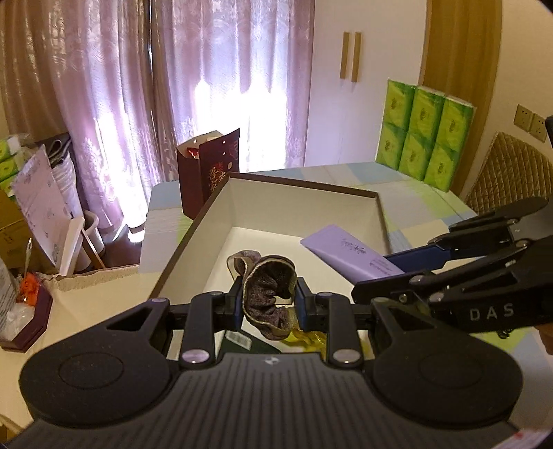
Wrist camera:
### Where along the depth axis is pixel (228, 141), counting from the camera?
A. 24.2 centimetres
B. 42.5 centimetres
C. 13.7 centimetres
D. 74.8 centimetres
B

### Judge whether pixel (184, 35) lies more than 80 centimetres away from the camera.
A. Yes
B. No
A

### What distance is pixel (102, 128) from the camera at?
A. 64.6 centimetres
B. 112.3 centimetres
B

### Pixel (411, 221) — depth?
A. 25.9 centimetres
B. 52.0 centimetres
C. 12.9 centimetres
B

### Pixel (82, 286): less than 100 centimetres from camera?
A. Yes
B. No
A

